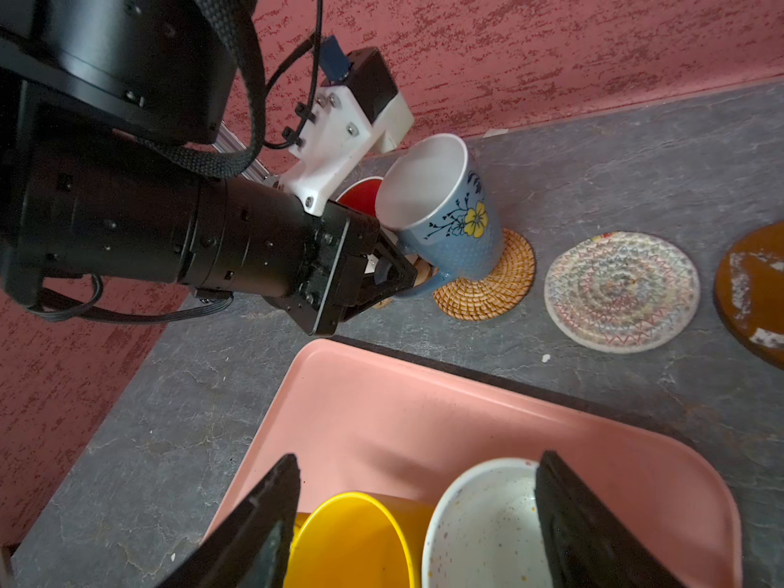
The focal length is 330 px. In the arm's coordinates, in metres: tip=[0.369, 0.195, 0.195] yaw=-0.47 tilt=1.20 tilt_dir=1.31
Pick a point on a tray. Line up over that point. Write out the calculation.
Tray: at (456, 407)
Where the gripper would land: (536, 526)
Offset right in the image ≈ -0.047 m
Offset up in the image ≈ 0.081 m
Image right, in the arm's axes = (cos(yaw), sin(yaw)) = (cos(-0.47), sin(-0.47)) = (0.892, -0.453)
Image up, in the arm's axes = (-sin(yaw), cos(yaw)) = (0.453, 0.892)
Move = offset right × image right + offset up × image up = -0.047 × (0.892, -0.453) + 0.081 × (0.453, 0.892) = (-0.005, 0.094) m
Goal = tip + move = (0.369, 0.195) + (-0.005, 0.094) = (0.364, 0.289) m
Length of the move = √((-0.005)² + 0.094²) = 0.094 m
Lined up before the move (within 0.02 m)? 0.094 ≥ 0.02, so no
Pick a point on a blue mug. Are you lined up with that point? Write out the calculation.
Blue mug: at (449, 224)
Where the gripper would land: (536, 526)
Offset right in the image ≈ 0.002 m
Offset up in the image ≈ 0.156 m
Image right, in the arm's axes = (cos(yaw), sin(yaw)) = (cos(-0.47), sin(-0.47)) = (0.892, -0.453)
Image up, in the arm's axes = (-sin(yaw), cos(yaw)) = (0.453, 0.892)
Move = offset right × image right + offset up × image up = 0.002 × (0.892, -0.453) + 0.156 × (0.453, 0.892) = (0.072, 0.138) m
Goal = tip + move = (0.369, 0.195) + (0.072, 0.138) = (0.441, 0.333) m
Length of the move = √(0.072² + 0.138²) = 0.156 m
Lined up (within 0.02 m)? 0.156 ≥ 0.02, so no
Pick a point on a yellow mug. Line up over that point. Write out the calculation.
Yellow mug: at (355, 540)
Where the gripper would land: (536, 526)
Offset right in the image ≈ -0.103 m
Offset up in the image ≈ -0.006 m
Image right, in the arm's axes = (cos(yaw), sin(yaw)) = (cos(-0.47), sin(-0.47)) = (0.892, -0.453)
Image up, in the arm's axes = (-sin(yaw), cos(yaw)) = (0.453, 0.892)
Move = offset right × image right + offset up × image up = -0.103 × (0.892, -0.453) + (-0.006) × (0.453, 0.892) = (-0.095, 0.041) m
Goal = tip + move = (0.369, 0.195) + (-0.095, 0.041) = (0.274, 0.236) m
Length of the move = √((-0.095)² + 0.041²) = 0.103 m
Lined up before the move (within 0.02 m)? 0.103 ≥ 0.02, so no
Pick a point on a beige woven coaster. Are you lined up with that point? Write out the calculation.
Beige woven coaster: at (620, 290)
Where the gripper would land: (536, 526)
Offset right in the image ≈ 0.101 m
Offset up in the image ≈ 0.141 m
Image right, in the arm's axes = (cos(yaw), sin(yaw)) = (cos(-0.47), sin(-0.47)) = (0.892, -0.453)
Image up, in the arm's axes = (-sin(yaw), cos(yaw)) = (0.453, 0.892)
Move = offset right × image right + offset up × image up = 0.101 × (0.892, -0.453) + 0.141 × (0.453, 0.892) = (0.154, 0.080) m
Goal = tip + move = (0.369, 0.195) + (0.154, 0.080) = (0.523, 0.275) m
Length of the move = √(0.154² + 0.080²) = 0.174 m
Lined up (within 0.02 m)? 0.174 ≥ 0.02, so no
